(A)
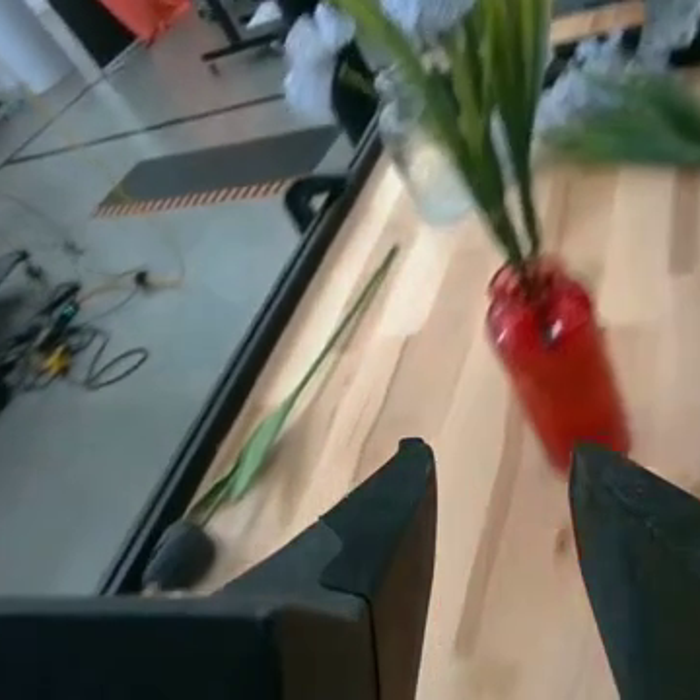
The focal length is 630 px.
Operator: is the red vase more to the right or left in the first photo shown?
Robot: right
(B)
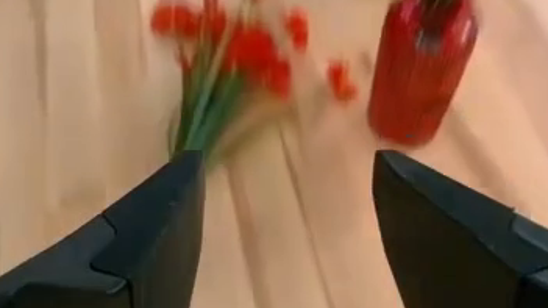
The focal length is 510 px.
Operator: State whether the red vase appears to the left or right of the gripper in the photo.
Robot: right
